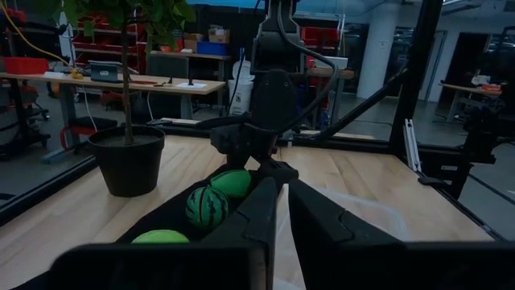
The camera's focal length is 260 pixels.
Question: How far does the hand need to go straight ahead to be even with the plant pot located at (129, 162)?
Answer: 297 millimetres

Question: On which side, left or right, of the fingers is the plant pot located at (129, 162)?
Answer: left

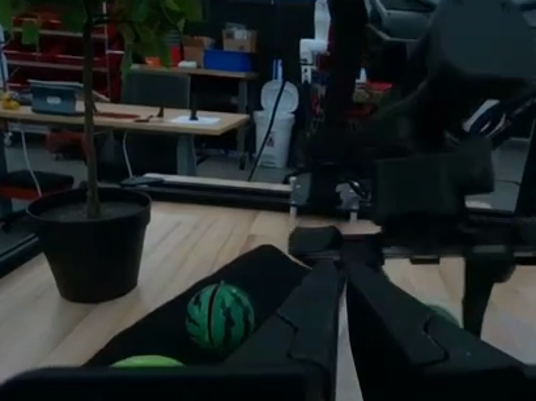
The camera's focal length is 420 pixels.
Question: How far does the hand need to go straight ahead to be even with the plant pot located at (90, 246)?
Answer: 294 millimetres

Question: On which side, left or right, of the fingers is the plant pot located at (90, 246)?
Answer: left

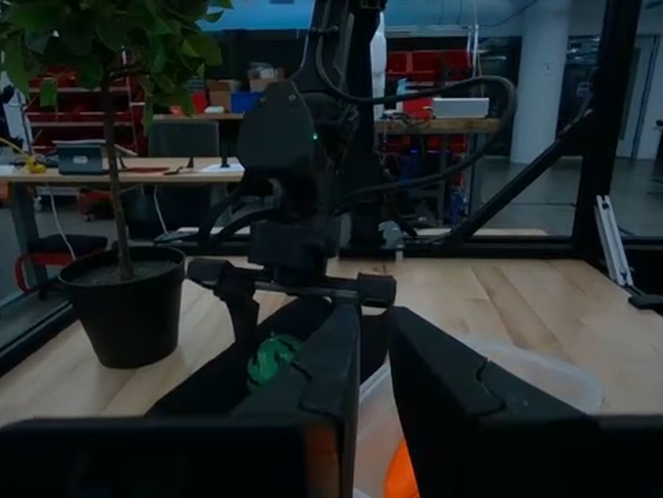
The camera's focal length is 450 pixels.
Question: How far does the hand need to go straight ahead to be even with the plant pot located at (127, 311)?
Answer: 293 millimetres

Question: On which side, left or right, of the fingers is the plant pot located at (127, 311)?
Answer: left

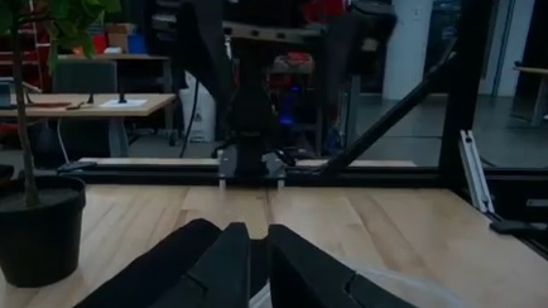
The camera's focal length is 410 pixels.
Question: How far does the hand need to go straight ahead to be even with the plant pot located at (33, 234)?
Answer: 291 millimetres

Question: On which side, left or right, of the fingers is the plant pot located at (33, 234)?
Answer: left

